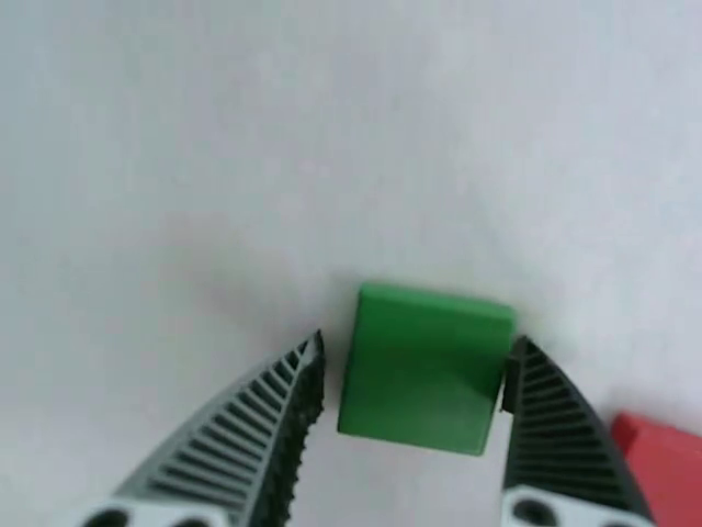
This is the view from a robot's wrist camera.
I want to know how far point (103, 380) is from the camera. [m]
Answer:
0.138 m.
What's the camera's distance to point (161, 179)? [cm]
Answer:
12.3 cm.
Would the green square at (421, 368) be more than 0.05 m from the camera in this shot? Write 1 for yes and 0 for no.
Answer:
1
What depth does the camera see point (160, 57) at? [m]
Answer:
0.116 m.
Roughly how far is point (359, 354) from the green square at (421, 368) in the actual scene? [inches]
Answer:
0.6 in.
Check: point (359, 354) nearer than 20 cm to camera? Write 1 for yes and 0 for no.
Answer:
1
